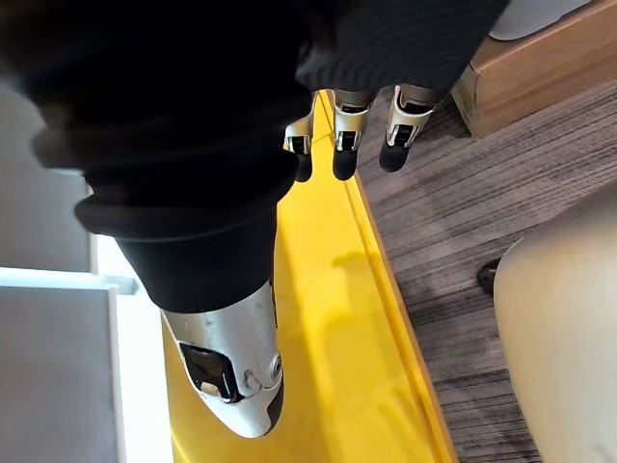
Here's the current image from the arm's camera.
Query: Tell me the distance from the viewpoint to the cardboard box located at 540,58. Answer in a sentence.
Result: Measured from the camera, the cardboard box located at 540,58 is 434 mm away.
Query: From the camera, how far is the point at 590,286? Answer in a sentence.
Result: From where the picture was taken, the point at 590,286 is about 93 mm away.
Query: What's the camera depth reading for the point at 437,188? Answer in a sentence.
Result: From the viewpoint of this photo, the point at 437,188 is 609 mm away.
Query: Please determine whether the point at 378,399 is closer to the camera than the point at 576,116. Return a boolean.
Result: True
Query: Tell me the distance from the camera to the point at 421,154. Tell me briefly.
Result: The depth of the point at 421,154 is 642 mm.
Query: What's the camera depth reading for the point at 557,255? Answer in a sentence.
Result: Relative to the camera, the point at 557,255 sits at a depth of 105 mm.
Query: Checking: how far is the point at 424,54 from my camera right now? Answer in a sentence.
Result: The camera is separated from the point at 424,54 by 63 mm.
